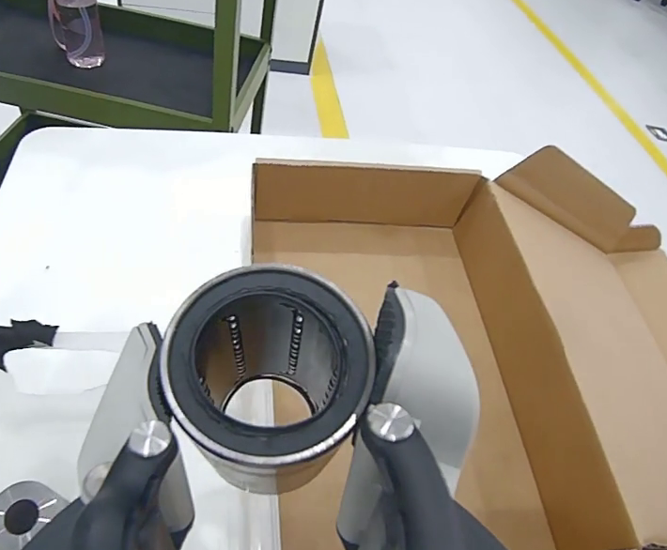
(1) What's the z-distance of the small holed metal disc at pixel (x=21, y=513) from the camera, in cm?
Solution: That's 20.9 centimetres.
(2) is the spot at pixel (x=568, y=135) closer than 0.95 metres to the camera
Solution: no
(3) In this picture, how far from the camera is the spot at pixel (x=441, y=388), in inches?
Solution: That's 3.9 inches.
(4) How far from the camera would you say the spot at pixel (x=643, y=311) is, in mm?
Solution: It's about 486 millimetres away.
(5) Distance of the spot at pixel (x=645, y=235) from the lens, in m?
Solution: Maybe 0.524 metres.
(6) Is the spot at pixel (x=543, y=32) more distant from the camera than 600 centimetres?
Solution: no
